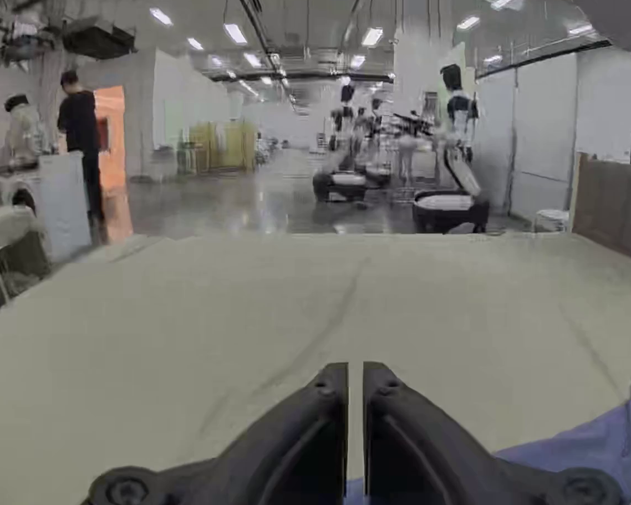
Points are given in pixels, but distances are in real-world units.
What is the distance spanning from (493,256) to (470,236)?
0.241 m

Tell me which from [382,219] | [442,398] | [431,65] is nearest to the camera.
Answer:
[442,398]

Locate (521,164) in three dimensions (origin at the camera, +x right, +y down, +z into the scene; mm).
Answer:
(2255, -948, 2873)

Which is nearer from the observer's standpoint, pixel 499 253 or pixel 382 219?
pixel 499 253

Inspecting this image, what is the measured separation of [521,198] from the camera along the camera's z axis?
2.929m

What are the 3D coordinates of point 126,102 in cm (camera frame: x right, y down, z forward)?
(-438.9, -325.6, 584.0)

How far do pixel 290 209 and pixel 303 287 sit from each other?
126.16 inches

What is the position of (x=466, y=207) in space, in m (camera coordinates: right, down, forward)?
(1.287, -0.382, 2.473)

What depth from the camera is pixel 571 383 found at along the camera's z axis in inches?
14.12

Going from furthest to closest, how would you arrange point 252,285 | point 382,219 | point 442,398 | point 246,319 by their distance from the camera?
point 382,219 → point 252,285 → point 246,319 → point 442,398

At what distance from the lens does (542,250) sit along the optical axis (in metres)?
0.941

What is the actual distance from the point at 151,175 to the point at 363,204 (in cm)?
516.9

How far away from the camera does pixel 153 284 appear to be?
765 millimetres

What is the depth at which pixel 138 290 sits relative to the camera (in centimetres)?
73.4

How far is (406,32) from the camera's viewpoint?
4.991 metres

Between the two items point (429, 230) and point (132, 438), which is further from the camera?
point (429, 230)

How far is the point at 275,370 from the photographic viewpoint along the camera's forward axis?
1.541 ft

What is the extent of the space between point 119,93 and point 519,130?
305.33 inches

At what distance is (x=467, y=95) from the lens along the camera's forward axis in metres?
2.234

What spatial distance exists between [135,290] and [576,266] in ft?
4.223

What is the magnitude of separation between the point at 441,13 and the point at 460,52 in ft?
9.575

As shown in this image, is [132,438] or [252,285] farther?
[252,285]

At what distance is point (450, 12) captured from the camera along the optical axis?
465.9 centimetres
